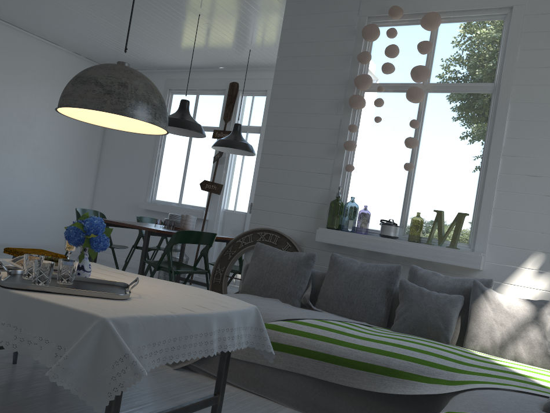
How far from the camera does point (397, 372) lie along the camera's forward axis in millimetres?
3101

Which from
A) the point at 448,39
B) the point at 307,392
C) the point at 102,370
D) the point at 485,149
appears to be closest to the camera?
the point at 102,370

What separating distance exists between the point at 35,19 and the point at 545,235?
298 inches

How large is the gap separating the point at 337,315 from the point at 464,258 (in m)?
1.13

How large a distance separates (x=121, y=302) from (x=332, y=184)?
3.01 m

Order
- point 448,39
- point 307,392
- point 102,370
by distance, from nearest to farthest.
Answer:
point 102,370 < point 307,392 < point 448,39

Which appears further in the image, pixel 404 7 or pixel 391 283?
pixel 404 7

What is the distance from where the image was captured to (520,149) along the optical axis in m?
4.23

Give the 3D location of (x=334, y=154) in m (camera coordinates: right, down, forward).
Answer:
(0.58, -0.50, 5.05)

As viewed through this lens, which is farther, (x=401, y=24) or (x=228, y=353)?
(x=401, y=24)

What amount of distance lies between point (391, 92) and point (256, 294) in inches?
89.3

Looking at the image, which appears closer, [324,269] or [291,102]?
[324,269]

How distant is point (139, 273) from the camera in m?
5.61

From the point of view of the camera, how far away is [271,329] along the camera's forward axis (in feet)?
11.8

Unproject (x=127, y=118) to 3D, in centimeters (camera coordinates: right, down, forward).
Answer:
(-89, -53, 312)

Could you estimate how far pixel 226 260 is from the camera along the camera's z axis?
5419 mm

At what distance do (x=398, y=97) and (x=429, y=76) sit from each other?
0.35 m

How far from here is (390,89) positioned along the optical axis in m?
4.90

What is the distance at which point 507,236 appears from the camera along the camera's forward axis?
4197mm

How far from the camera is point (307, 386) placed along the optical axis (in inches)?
132

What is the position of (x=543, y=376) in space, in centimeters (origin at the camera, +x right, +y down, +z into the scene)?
(158, 100, 302)

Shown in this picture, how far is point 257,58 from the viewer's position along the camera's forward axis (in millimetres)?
8022

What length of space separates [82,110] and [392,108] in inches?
116
